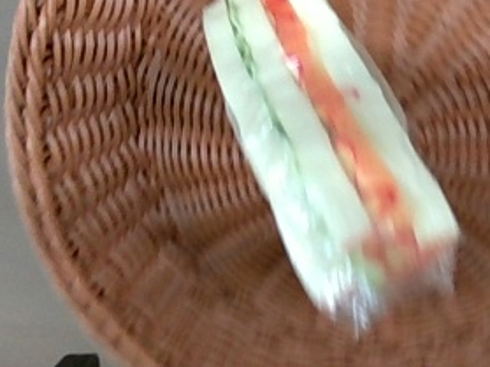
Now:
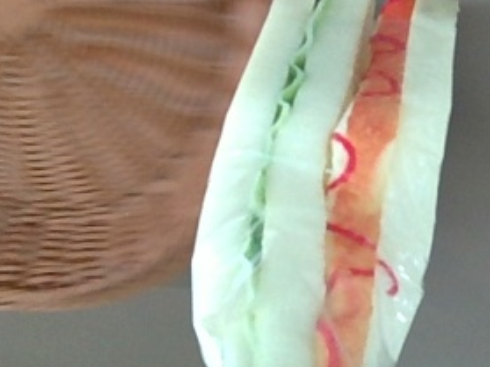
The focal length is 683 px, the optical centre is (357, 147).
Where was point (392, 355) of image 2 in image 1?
moved
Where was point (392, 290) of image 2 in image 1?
moved
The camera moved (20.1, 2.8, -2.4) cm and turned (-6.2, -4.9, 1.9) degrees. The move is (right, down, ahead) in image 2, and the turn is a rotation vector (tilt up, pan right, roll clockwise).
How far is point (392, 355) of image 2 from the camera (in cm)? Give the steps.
Match in image 1: it moved, so can't triangulate
Estimated depth ≈ 12.1 cm
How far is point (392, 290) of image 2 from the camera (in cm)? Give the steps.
Match in image 1: it moved, so can't triangulate
Estimated depth ≈ 12.3 cm
